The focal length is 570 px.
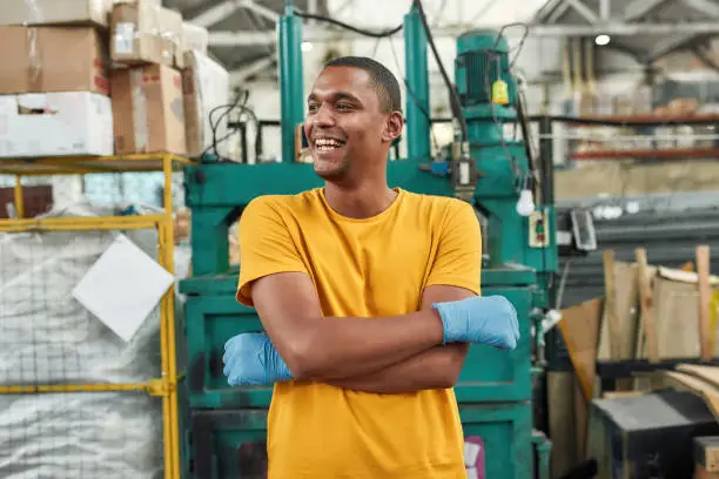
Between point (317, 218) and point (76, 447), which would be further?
point (76, 447)

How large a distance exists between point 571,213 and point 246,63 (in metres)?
10.1

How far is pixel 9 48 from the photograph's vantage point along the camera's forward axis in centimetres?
224

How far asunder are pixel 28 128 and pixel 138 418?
1.24m

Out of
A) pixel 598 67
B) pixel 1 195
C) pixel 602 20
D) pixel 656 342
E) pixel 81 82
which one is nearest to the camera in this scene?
pixel 81 82

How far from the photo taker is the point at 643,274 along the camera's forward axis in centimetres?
350

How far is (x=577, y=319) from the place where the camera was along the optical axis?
3725 mm

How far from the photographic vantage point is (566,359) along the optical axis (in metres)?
3.87

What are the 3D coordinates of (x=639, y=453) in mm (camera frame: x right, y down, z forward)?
(1265, 968, 2586)

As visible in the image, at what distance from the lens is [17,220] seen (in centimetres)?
236

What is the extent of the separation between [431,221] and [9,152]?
1.78 metres

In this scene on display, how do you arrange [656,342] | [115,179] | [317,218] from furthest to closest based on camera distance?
[115,179], [656,342], [317,218]

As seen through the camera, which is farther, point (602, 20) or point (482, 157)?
point (602, 20)

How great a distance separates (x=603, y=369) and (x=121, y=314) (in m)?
2.77

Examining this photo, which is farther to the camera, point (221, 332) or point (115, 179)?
point (115, 179)

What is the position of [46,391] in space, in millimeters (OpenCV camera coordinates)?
(-1284, 624, 2350)

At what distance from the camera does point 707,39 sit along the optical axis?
1018 cm

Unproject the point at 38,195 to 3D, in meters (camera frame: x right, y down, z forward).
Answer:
(-2.62, -0.36, 4.67)

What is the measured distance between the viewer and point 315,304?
4.15 ft

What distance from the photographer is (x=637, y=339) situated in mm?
3627

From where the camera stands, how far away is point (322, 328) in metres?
1.22

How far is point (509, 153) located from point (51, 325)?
2010mm

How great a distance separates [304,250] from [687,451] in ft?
7.27
